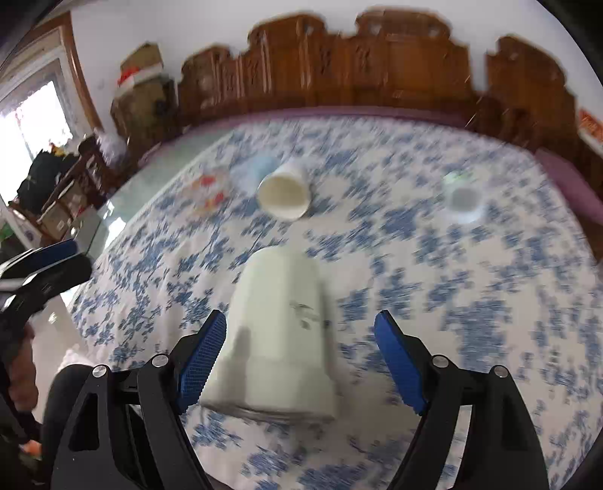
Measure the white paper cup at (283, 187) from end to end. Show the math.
Physical span ≈ 7.1 cm
Opposite edges: (272, 172), (303, 214)
Span in the image = √((303 - 272)² + (214 - 172)²) = 52 px
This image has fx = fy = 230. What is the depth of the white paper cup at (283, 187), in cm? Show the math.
Depth = focal length · physical span / span in the image = 230 · 7.1 / 52 = 31.4 cm
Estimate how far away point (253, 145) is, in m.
0.570
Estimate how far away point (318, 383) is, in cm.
12.6
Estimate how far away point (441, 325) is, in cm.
18.6
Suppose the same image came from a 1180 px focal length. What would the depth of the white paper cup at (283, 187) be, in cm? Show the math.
Depth = focal length · physical span / span in the image = 1180 · 7.1 / 52 = 161.1 cm
